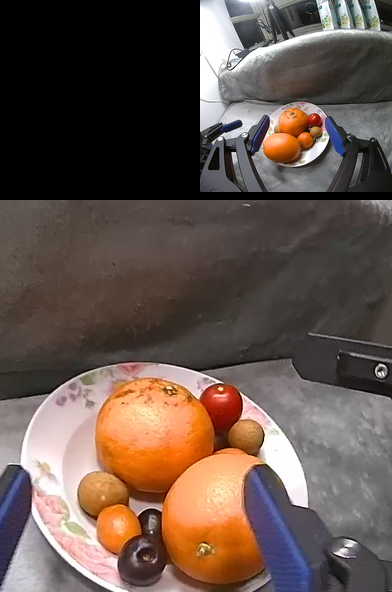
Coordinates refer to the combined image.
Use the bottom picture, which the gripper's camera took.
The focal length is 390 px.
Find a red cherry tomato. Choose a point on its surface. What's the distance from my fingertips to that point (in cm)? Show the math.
Where the fingertips would meet: at (138, 470), depth ≈ 13.1 cm
Red cherry tomato: at (222, 405), depth ≈ 25.6 cm
Forward = object depth − fingertip depth = 25.6 − 13.1 = 12.5 cm
Right of the fingertips ≈ 5.6 cm
Down from the fingertips ≈ -1.1 cm
Total distance = √(forward² + right² + down²) = √(12.5² + 5.6² + (-1.1)²) = 13.7 cm
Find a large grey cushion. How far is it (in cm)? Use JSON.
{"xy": [18, 234], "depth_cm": 19.8}
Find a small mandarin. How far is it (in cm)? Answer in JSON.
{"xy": [118, 525], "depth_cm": 18.7}
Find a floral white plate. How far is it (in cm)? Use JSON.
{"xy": [51, 429], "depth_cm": 23.6}
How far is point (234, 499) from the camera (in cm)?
15.7
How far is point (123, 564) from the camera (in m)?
0.166
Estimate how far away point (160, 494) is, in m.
0.237
